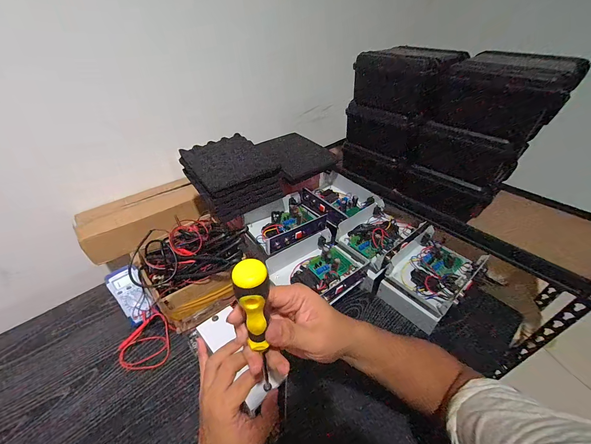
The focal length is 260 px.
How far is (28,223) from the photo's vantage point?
97.7 cm

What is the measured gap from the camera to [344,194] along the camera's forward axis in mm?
851

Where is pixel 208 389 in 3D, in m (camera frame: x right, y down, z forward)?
(-0.109, 0.210, 0.322)

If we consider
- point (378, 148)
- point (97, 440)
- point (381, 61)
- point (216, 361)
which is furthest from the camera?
point (378, 148)

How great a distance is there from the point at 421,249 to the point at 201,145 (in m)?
0.70

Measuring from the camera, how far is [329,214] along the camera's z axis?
768 millimetres

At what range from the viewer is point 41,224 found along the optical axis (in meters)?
1.00

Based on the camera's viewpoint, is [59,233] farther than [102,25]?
Yes

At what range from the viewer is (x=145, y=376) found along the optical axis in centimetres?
53.3

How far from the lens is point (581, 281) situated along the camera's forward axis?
1.938ft

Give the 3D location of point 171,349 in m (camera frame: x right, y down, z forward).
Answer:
(-0.273, 0.282, 0.565)

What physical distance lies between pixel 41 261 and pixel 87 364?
73.8 centimetres

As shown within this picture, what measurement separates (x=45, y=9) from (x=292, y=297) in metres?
0.93

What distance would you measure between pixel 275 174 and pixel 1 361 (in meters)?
0.75

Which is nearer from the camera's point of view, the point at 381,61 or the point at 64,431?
the point at 64,431

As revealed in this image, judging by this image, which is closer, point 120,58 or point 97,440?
point 97,440

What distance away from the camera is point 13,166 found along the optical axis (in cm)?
92.6

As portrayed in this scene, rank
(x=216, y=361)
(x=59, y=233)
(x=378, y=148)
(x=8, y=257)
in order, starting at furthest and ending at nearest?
(x=59, y=233) → (x=8, y=257) → (x=378, y=148) → (x=216, y=361)

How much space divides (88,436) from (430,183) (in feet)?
3.12

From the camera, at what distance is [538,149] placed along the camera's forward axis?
0.59 metres

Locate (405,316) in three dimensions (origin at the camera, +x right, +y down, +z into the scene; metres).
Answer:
(0.262, 0.224, 0.609)

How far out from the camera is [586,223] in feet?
2.53

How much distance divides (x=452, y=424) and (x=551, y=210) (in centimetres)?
83.1
